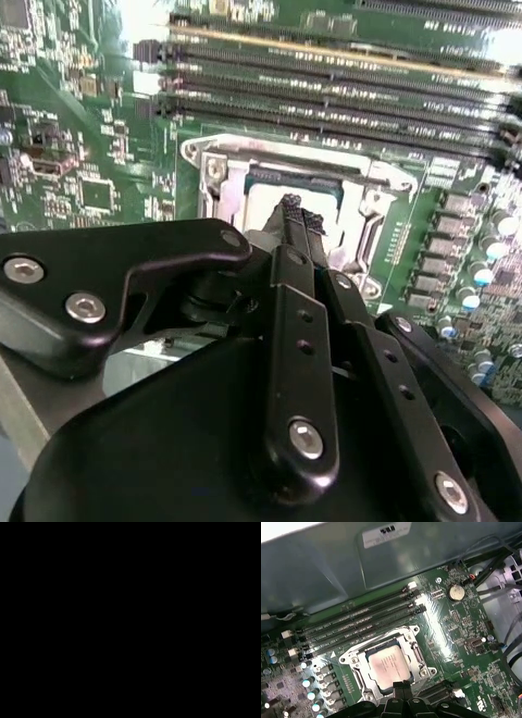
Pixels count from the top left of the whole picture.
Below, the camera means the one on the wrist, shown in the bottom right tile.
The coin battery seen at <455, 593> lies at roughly 20.9 cm from the camera.
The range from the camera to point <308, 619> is 19.4 cm.
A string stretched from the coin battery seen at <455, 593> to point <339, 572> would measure 14.6 cm.
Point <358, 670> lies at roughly 19.2 cm from the camera.
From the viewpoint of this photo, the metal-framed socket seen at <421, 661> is 19.8 cm away.
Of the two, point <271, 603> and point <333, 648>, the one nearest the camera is point <271, 603>.
